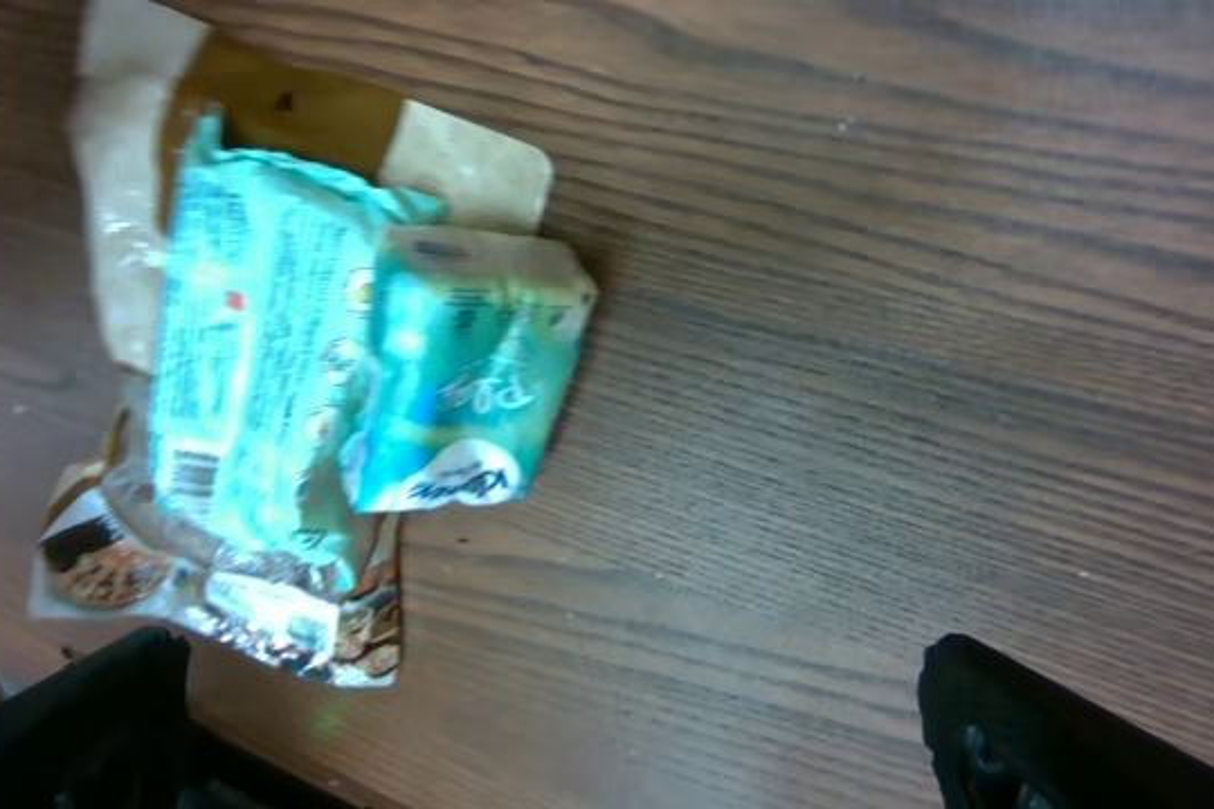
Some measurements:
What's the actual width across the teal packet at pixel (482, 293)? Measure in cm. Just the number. 4.9
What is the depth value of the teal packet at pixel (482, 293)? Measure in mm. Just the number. 164
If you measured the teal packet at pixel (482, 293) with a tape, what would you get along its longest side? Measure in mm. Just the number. 72
